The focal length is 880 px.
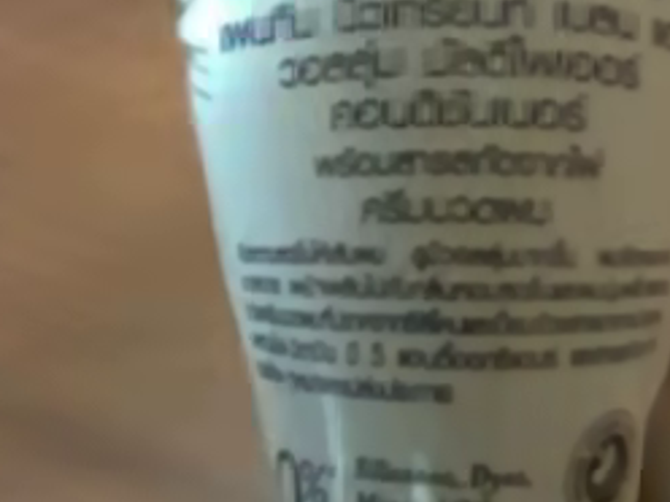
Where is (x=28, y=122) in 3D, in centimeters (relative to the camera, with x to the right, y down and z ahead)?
(-4.9, -2.1, 15.0)

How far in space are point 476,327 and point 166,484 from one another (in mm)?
102

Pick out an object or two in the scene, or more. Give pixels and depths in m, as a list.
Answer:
- tube (444, 184): 0.067 m

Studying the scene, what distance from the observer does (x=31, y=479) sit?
16.5 centimetres

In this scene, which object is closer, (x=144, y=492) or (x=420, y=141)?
(x=420, y=141)

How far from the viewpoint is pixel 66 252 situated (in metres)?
0.152

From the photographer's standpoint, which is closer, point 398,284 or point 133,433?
point 398,284

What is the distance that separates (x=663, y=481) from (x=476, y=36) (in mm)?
84

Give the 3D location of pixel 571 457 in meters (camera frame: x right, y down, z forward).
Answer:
(0.019, 0.016, 0.067)

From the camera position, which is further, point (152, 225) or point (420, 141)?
point (152, 225)

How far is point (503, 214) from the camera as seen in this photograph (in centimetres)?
6.7

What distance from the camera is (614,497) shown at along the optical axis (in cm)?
7.1

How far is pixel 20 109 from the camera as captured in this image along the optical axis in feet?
0.491

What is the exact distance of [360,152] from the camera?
0.068 metres

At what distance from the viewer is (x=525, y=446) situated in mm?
66

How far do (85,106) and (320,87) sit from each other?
86 millimetres

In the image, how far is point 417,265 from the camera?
67 millimetres

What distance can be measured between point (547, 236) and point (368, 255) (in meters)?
0.014
